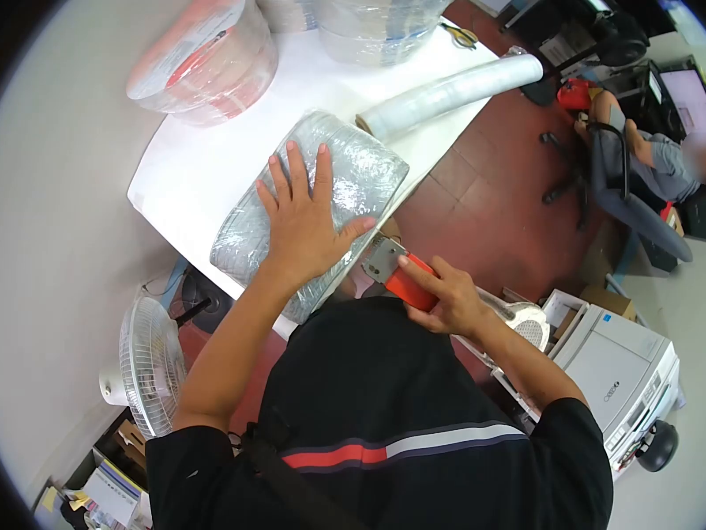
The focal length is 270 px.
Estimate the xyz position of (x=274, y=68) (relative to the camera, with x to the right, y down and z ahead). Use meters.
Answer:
(-0.189, -0.450, 0.480)

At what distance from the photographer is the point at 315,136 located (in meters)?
0.332

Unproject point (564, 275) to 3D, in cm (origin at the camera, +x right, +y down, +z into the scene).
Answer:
(133.8, 4.8, 133.0)

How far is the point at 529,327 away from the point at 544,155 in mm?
1010

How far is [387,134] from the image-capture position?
0.468 m

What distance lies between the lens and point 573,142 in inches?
45.02

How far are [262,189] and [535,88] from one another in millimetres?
1747

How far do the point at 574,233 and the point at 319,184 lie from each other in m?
1.694

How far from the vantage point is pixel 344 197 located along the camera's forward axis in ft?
1.135

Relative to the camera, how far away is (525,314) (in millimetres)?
902

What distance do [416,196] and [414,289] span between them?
3.276 ft

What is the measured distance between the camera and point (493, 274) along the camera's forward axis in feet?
4.330

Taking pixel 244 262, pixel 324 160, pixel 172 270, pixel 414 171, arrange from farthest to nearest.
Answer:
pixel 172 270
pixel 414 171
pixel 244 262
pixel 324 160

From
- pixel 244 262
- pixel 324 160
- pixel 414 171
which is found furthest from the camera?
pixel 414 171

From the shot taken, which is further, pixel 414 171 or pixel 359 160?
pixel 414 171

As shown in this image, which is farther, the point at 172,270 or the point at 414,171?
the point at 172,270

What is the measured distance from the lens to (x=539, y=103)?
112.7 cm

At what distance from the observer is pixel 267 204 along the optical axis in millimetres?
344

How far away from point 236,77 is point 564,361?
5.111 ft

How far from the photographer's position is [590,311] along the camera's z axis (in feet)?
3.038

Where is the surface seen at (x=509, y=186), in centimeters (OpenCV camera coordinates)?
(82.4, -43.4, 122.9)

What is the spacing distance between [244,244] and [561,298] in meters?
1.664
